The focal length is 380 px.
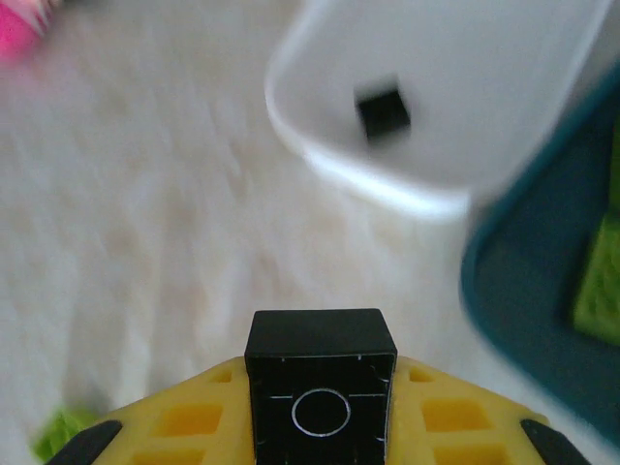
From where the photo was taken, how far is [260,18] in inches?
13.09

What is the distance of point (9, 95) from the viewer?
0.359 meters

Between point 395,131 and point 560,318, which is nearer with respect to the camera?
point 560,318

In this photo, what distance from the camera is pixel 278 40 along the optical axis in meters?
0.323

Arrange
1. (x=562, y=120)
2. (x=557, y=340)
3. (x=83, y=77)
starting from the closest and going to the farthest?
(x=562, y=120)
(x=557, y=340)
(x=83, y=77)

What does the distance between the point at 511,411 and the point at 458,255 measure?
0.198 m

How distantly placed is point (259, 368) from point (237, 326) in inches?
7.69

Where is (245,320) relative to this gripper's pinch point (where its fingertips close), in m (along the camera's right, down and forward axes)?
(-0.045, 0.023, 0.171)

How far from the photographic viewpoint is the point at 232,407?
0.222ft

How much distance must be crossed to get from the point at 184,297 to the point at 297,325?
0.693 ft

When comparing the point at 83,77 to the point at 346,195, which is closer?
the point at 346,195

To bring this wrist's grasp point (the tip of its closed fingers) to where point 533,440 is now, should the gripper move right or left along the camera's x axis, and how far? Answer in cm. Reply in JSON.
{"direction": "right", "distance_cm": 3.3}

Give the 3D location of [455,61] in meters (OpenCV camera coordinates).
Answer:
(0.109, -0.132, 0.284)

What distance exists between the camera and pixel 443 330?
0.792 feet

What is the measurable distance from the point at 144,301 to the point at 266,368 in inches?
9.24

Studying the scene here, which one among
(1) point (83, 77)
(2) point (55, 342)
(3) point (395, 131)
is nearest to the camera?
(3) point (395, 131)

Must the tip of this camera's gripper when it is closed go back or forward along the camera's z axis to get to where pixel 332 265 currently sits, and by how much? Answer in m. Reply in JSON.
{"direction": "forward", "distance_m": 0.171}

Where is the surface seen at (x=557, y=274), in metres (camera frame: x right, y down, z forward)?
(0.153, 0.023, 0.233)

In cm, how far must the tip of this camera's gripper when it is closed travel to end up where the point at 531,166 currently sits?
16.4

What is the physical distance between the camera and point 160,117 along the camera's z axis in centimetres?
32.2

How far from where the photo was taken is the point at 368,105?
26.3 centimetres

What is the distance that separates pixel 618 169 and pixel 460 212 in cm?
9.5

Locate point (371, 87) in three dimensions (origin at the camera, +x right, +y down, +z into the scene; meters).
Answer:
(0.047, -0.114, 0.290)

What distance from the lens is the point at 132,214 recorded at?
0.302 m

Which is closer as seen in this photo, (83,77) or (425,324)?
(425,324)

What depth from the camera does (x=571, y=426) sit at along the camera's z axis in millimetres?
216

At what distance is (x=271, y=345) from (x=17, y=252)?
12.95 inches
